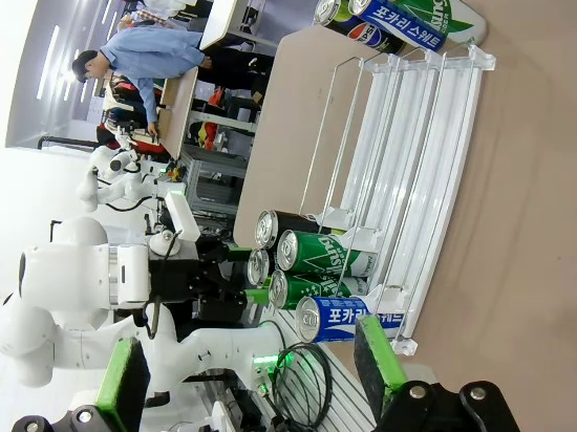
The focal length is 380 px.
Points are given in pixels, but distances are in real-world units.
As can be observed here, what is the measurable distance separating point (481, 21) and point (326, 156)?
0.38 m

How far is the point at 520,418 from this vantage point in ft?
0.96

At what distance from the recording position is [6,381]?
8.076ft

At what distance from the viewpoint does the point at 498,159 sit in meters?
0.38

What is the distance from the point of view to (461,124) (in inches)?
16.60

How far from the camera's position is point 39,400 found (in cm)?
244.1

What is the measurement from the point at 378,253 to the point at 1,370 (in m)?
3.67

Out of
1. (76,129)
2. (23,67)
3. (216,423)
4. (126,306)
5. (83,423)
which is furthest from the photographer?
(76,129)

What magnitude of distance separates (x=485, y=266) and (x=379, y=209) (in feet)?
0.64

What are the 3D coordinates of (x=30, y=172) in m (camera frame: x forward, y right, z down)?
(3.529, -2.854, -0.514)

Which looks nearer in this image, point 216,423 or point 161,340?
point 161,340

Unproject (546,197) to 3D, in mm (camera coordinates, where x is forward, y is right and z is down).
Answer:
(320, 258, -21)

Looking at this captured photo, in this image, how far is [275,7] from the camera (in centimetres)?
360.4

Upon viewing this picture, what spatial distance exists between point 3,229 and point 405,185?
454.5cm

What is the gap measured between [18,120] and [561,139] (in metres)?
4.94

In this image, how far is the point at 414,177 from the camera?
1.592ft

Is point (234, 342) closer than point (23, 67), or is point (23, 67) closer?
point (234, 342)

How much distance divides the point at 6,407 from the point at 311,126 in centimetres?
324.3

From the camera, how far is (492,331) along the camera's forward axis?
0.35 m

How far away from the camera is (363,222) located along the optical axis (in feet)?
1.85

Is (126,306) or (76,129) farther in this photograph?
(76,129)

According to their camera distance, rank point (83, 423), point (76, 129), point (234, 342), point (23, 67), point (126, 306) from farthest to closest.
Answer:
1. point (76, 129)
2. point (23, 67)
3. point (234, 342)
4. point (126, 306)
5. point (83, 423)

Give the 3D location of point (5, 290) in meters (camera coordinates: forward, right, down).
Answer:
(3.630, -3.418, 0.876)
